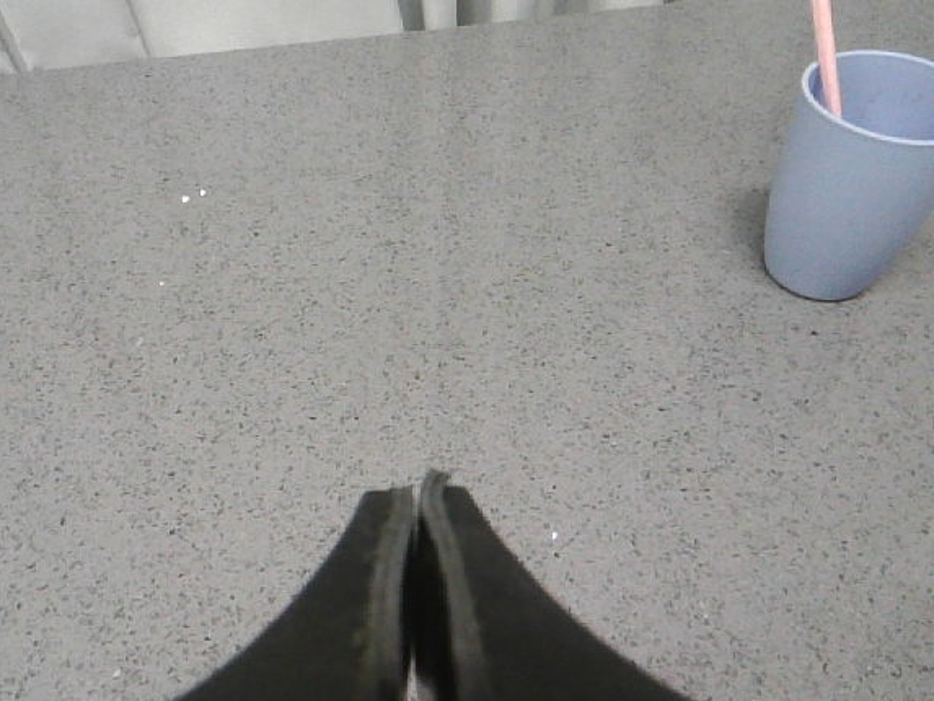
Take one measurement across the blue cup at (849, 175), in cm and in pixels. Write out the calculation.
Physical span ~ 11.9 cm
Edges: (849, 52), (849, 297)
Span in pixels = 297 - 52 = 245 px
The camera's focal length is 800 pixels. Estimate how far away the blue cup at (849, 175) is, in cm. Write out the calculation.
Distance = focal length * physical span / span in pixels = 800 * 11.9 / 245 = 38.9 cm
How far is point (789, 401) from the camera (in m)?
0.378
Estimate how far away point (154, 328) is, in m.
0.423
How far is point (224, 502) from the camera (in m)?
0.351
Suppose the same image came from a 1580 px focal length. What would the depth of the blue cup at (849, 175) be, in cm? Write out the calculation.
Distance = focal length * physical span / span in pixels = 1580 * 11.9 / 245 = 76.7 cm
